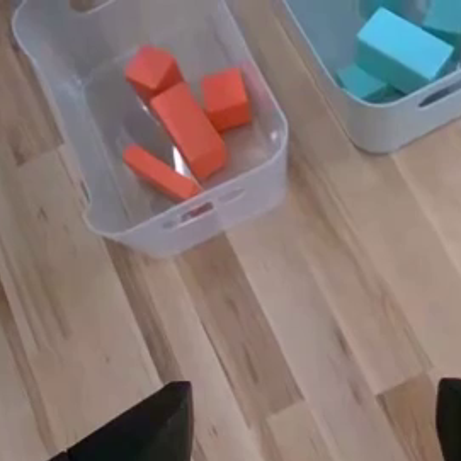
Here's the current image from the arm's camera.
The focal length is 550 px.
Input: Would moving the red-orange rectangular block at column 199, row 143 rightward in the camera view bring it horizontally closer to the cyan block at column 404, row 53?
Output: Yes
Input: Sorting by position in the frame with the lowest in the image listed first, which of the cyan block at column 404, row 53 or the red-orange rectangular block at column 199, row 143 comes first?
Output: The red-orange rectangular block
Input: Which direction, right or left, is a sideways-moving arm going if it passes over the red-orange rectangular block at column 199, row 143 before the cyan block at column 404, row 53?
Output: Right
